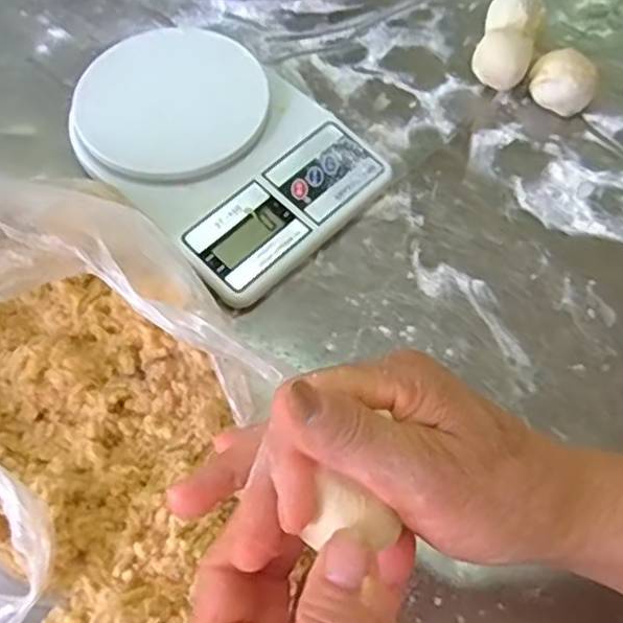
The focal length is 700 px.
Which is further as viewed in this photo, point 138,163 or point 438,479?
point 138,163

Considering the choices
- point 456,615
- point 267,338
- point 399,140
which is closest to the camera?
point 456,615

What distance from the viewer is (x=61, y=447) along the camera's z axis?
391 mm

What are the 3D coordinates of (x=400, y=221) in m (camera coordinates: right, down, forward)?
(0.062, -0.063, 0.493)

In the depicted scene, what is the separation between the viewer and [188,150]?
0.480m

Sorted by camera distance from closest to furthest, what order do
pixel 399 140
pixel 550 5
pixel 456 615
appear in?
pixel 456 615 → pixel 399 140 → pixel 550 5

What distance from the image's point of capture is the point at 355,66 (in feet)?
1.831

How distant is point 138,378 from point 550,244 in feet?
0.938

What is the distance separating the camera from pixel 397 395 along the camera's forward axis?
0.843 ft

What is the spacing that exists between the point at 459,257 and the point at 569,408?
0.121 metres

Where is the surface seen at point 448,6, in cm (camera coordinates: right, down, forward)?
(11.3, -25.2, 59.5)

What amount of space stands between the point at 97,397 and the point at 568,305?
29.8 cm

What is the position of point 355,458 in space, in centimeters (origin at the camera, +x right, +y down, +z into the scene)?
(1.5, 5.0, 24.2)

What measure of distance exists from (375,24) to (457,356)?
29.6 centimetres

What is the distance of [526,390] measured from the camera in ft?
1.416

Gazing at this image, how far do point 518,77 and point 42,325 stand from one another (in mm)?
380

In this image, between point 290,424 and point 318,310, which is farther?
point 318,310

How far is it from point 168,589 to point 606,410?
271 millimetres

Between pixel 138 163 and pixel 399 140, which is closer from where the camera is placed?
pixel 138 163

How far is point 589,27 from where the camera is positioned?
1.940 ft

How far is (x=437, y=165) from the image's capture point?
51.7 centimetres

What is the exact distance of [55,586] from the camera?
34.7 cm

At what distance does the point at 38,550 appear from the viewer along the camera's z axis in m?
0.332
